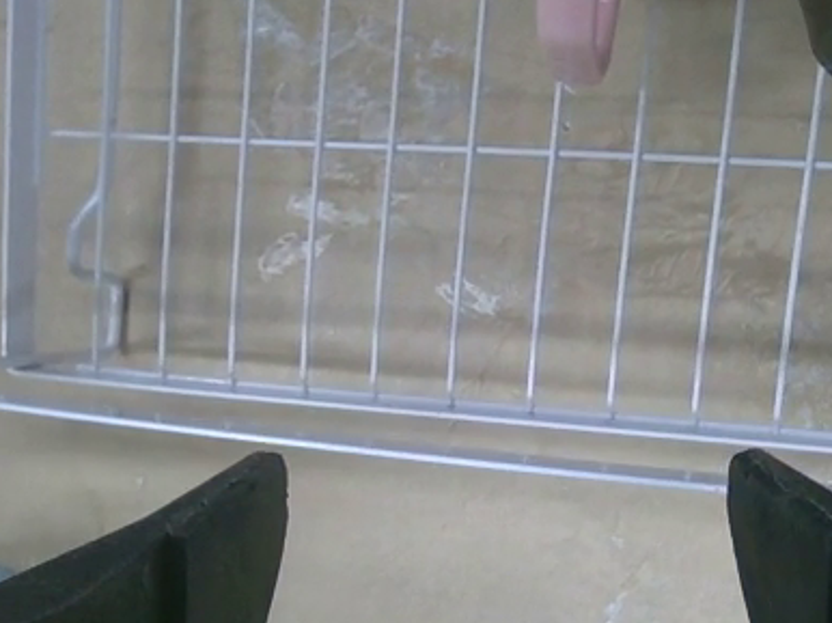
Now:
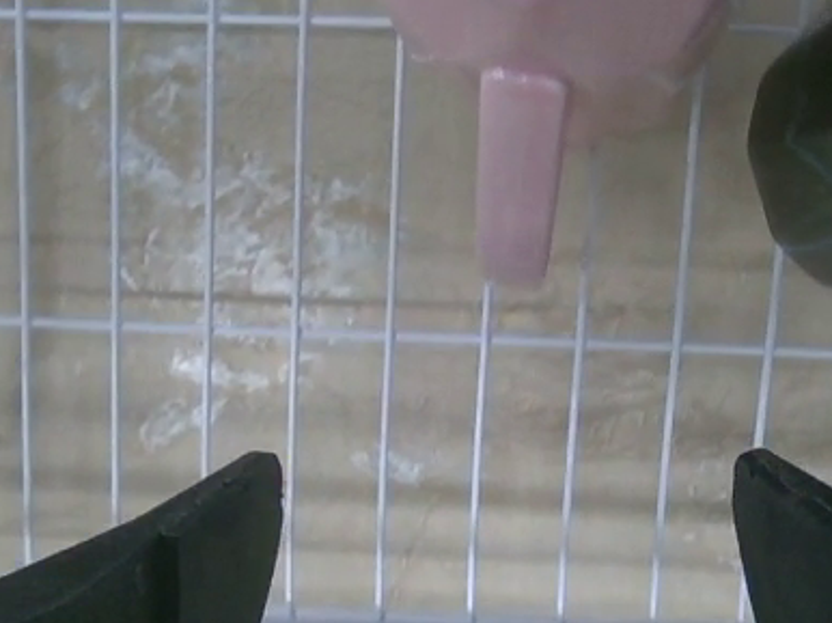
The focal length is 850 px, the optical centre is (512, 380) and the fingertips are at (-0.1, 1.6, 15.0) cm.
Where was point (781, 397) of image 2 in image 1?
[830, 240]
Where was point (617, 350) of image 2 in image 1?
[678, 194]
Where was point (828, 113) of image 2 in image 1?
out of view
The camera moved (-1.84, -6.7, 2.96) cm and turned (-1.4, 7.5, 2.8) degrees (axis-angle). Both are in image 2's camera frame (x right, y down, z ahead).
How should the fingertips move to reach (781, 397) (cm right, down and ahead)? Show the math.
Match in image 1: (830, 240)
Lens distortion: small
Corrected for the turn = (830, 240) rotated by (1.4, -7.5, -2.8) degrees = (702, 212)
Shift in y = 212 - 397 = -185 px
Pixels from centre = 212 - 380 = -168 px
Depth = (focal length * move down - pixels from centre * move ahead) / shift = (850 * (-6.7) - (-168) * 2.96) / (-185) = (-5695 - (-497.28)) / (-185) = -5197.72 / (-185) = 28.1 cm
Right of the camera = (x - centre x) * depth / focal length = (781 - 512) * 28.1 / 850 = 8.9 cm
Down from the camera = (y - centre y) * depth / focal length = (397 - 380) * 28.1 / 850 = 0.6 cm
From the fingertips = (right, down, depth) - fingertips = (8.9, 0.6, 28.1) - (-0.1, 1.6, 15.0) = (9.0, -1.0, 13.1) cm
Between the fingers? no
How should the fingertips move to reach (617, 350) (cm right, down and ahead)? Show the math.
Match in image 1: (678, 194)
Lens distortion: small
Corrected for the turn = (678, 194) rotated by (1.4, -7.5, -2.8) degrees = (556, 170)
Shift in y = 170 - 350 = -180 px
Pixels from centre = 170 - 380 = -210 px
Depth = (focal length * move down - pixels from centre * move ahead) / shift = (850 * (-6.7) - (-210) * 2.96) / (-180) = (-5695 - (-621.6)) / (-180) = -5073.4 / (-180) = 28.2 cm
Right of the camera = (x - centre x) * depth / focal length = (617 - 512) * 28.2 / 850 = 3.5 cm
Down from the camera = (y - centre y) * depth / focal length = (350 - 380) * 28.2 / 850 = -1.0 cm
From the fingertips = (right, down, depth) - fingertips = (3.5, -1.0, 28.2) - (-0.1, 1.6, 15.0) = (3.6, -2.6, 13.2) cm
Between the fingers? no
